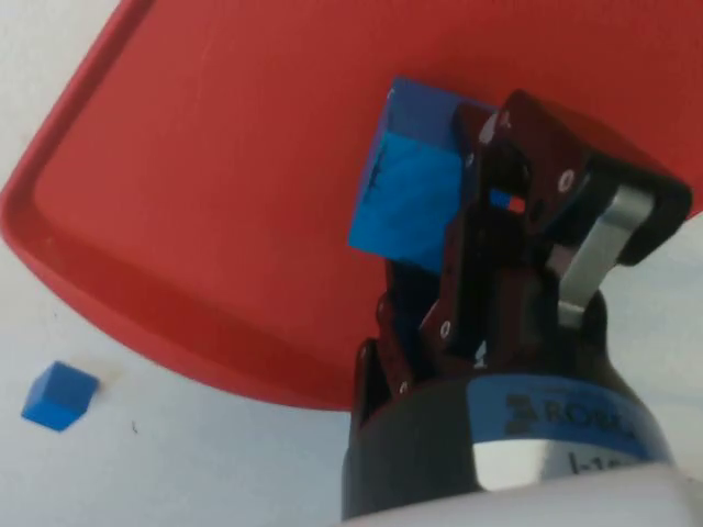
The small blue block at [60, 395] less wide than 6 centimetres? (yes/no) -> Yes
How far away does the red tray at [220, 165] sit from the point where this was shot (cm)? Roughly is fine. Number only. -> 31
